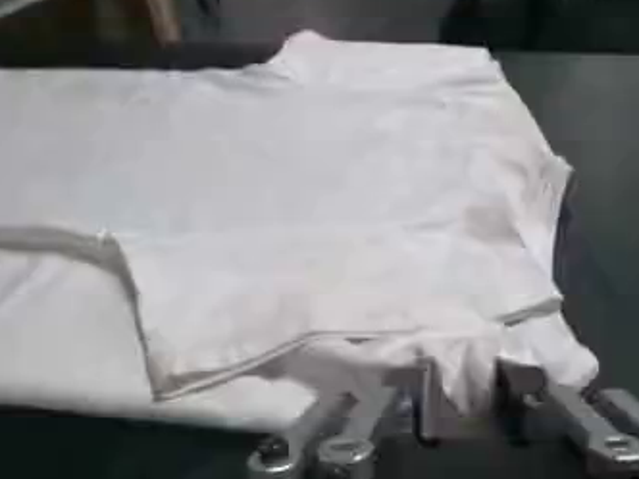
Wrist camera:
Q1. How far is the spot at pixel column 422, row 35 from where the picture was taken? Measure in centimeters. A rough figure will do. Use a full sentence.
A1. The spot at pixel column 422, row 35 is at a depth of 315cm.

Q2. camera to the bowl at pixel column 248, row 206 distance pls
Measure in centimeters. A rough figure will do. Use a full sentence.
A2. I don't see any bowl in this image.

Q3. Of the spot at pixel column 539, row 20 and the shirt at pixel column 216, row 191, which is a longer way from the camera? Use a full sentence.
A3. Depth comparison of the spot at pixel column 539, row 20 and the shirt at pixel column 216, row 191: the farther is the spot at pixel column 539, row 20.

